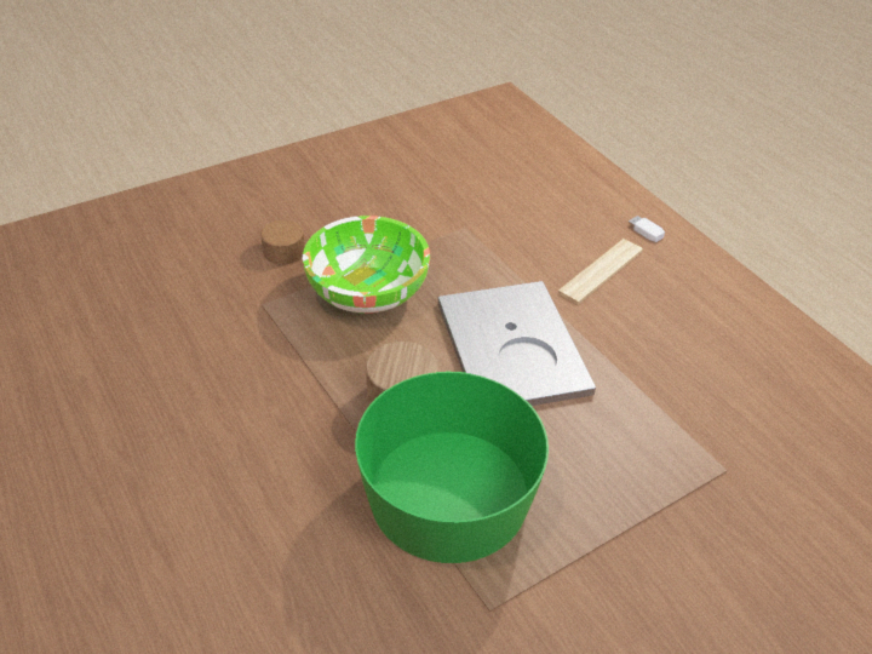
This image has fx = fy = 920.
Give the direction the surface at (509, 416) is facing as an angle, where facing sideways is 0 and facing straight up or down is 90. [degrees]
8
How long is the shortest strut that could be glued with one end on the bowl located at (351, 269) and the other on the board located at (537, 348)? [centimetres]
2
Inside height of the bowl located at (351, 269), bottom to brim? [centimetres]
4
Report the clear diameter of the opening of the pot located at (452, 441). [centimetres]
14
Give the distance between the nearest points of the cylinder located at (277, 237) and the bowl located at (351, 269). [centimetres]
3
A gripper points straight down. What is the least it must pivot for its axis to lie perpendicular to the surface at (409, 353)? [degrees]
0
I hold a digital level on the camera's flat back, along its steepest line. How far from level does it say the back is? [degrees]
47
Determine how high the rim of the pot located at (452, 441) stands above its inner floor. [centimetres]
6
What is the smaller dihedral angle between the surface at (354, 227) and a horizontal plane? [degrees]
82
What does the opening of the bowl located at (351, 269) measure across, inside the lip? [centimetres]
11
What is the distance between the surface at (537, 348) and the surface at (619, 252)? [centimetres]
17
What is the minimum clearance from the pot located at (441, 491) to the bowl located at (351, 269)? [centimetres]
12
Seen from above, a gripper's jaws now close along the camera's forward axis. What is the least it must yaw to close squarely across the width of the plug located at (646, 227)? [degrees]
50
